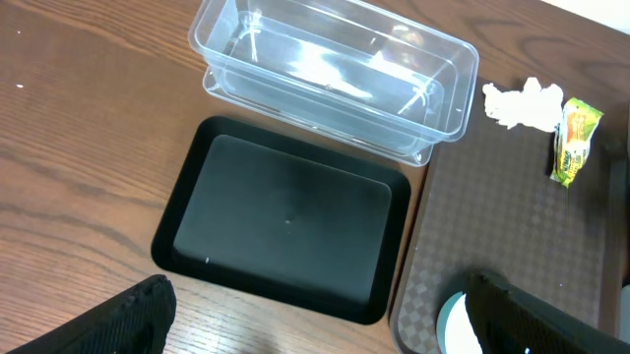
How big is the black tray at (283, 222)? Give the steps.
Physical size ≈ 28.3 cm
Edge pixels: (174, 187), (398, 250)
Size in pixels = √((398 - 174)² + (250 - 187)²) = 233 px
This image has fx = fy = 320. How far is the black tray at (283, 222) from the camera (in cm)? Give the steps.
Depth = focal length × physical size / size in pixels = 320 × 28.3 / 233 = 38.9 cm
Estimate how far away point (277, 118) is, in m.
0.429
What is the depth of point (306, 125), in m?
0.431
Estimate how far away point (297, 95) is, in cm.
36.5
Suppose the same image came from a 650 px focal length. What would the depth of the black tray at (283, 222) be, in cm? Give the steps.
Depth = focal length × physical size / size in pixels = 650 × 28.3 / 233 = 78.9 cm
